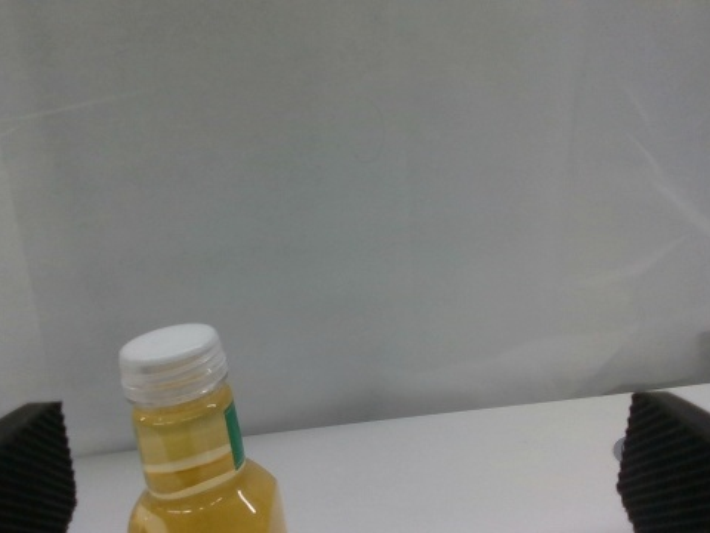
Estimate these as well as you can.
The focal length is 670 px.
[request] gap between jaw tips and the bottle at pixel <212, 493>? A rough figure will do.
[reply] 15 cm.
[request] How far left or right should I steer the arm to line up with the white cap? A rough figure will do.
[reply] 6 cm left.
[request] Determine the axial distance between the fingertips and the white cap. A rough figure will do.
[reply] 11 cm.
